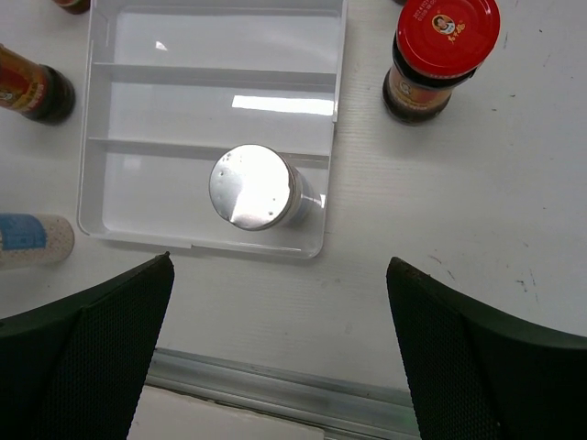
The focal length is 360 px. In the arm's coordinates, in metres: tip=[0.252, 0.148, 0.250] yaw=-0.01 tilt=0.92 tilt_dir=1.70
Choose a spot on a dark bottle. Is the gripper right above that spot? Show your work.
Dark bottle: at (35, 91)
Going straight down, the gripper lands at: (325, 245)
Error right in the image ≈ -0.307 m
Error up in the image ≈ 0.161 m
Image right, in the arm's axes = (cos(yaw), sin(yaw)) = (cos(-0.01), sin(-0.01)) = (1.000, -0.010)
Image up, in the arm's axes = (-sin(yaw), cos(yaw)) = (0.010, 1.000)
Move = error right × image right + error up × image up = -0.307 × (1.000, -0.010) + 0.161 × (0.010, 1.000) = (-0.305, 0.164) m
Goal = tip + move = (0.252, 0.148) + (-0.305, 0.164) = (-0.053, 0.312) m
Distance to move = √((-0.305)² + 0.164²) = 0.346 m
Lined up (within 0.02 m)? 0.346 ≥ 0.02, so no
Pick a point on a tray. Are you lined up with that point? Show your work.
Tray: at (196, 78)
Going straight down, the gripper lands at: (325, 245)
Error right in the image ≈ -0.144 m
Error up in the image ≈ 0.184 m
Image right, in the arm's axes = (cos(yaw), sin(yaw)) = (cos(-0.01), sin(-0.01)) = (1.000, -0.010)
Image up, in the arm's axes = (-sin(yaw), cos(yaw)) = (0.010, 1.000)
Move = error right × image right + error up × image up = -0.144 × (1.000, -0.010) + 0.184 × (0.010, 1.000) = (-0.142, 0.185) m
Goal = tip + move = (0.252, 0.148) + (-0.142, 0.185) = (0.110, 0.333) m
Distance to move = √((-0.142)² + 0.185²) = 0.233 m
Lined up (within 0.02 m)? 0.233 ≥ 0.02, so no
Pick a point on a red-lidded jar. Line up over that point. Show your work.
Red-lidded jar: at (445, 38)
Going straight down, the gripper lands at: (325, 245)
Error right in the image ≈ 0.091 m
Error up in the image ≈ 0.146 m
Image right, in the arm's axes = (cos(yaw), sin(yaw)) = (cos(-0.01), sin(-0.01)) = (1.000, -0.010)
Image up, in the arm's axes = (-sin(yaw), cos(yaw)) = (0.010, 1.000)
Move = error right × image right + error up × image up = 0.091 × (1.000, -0.010) + 0.146 × (0.010, 1.000) = (0.092, 0.145) m
Goal = tip + move = (0.252, 0.148) + (0.092, 0.145) = (0.344, 0.293) m
Distance to move = √(0.092² + 0.145²) = 0.172 m
Already lined up (within 0.02 m)? 0.172 ≥ 0.02, so no
